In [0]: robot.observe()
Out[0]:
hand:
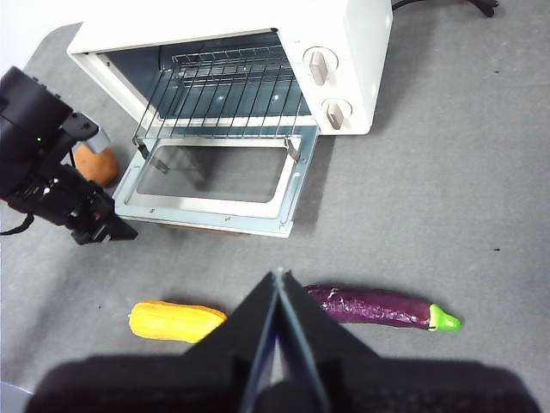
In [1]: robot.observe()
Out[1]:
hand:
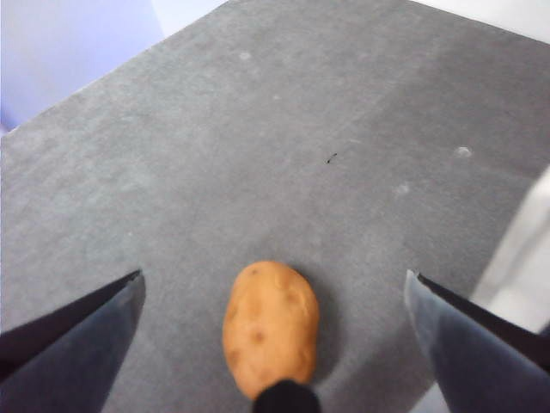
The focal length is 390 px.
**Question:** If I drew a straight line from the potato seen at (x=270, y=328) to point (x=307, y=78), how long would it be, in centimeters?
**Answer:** 29.8 centimetres

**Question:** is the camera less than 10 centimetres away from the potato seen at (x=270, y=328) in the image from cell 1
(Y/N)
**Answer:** N

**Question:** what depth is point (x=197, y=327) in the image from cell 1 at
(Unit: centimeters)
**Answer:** 29.1 centimetres

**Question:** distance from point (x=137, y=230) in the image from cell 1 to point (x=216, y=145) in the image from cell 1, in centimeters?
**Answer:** 11.4 centimetres

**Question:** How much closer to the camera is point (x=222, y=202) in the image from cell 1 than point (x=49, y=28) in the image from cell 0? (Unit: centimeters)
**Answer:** 60.1 centimetres

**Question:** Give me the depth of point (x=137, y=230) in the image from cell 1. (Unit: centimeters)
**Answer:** 35.0 centimetres

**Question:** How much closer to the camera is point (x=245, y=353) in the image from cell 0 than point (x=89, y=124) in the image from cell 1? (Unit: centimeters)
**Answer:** 36.7 centimetres

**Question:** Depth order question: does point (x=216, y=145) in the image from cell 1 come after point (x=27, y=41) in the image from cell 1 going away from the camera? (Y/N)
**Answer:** N

